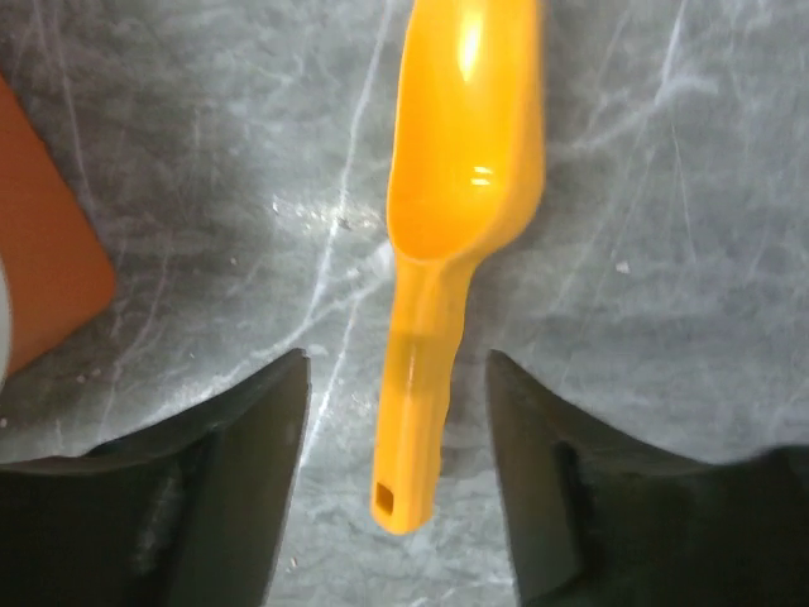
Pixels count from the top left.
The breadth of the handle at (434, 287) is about 0.03 m.
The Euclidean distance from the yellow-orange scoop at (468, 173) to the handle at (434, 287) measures 0.04 m.
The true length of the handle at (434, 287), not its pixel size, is 0.11 m.
